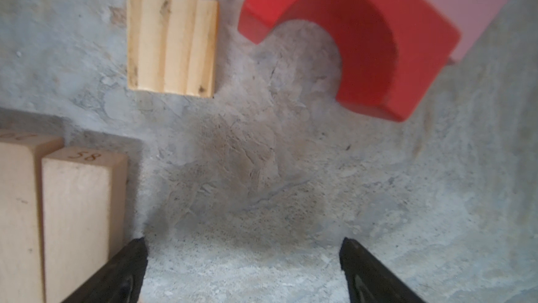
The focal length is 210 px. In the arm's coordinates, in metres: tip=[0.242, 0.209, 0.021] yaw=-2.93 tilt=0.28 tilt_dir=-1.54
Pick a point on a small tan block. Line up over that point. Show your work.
Small tan block: at (171, 21)
Going straight down, the gripper lands at: (238, 236)
Error right in the picture ≈ -0.023 m
Error up in the picture ≈ 0.089 m
Picture right, in the arm's axes = (cos(yaw), sin(yaw)) = (cos(-2.93), sin(-2.93)) = (-0.978, -0.210)
Picture up, in the arm's axes = (-sin(yaw), cos(yaw)) = (0.210, -0.978)
Move = error right * picture right + error up * picture up = -0.023 * (-0.978, -0.210) + 0.089 * (0.210, -0.978) = (0.041, -0.082) m
New position = tip + move = (0.242, 0.209) + (0.041, -0.082) = (0.283, 0.127) m
Distance to move = sqrt(0.041^2 + (-0.082)^2) = 0.092 m
Lined up to begin with (within 0.02 m)? 0.092 >= 0.02, so no
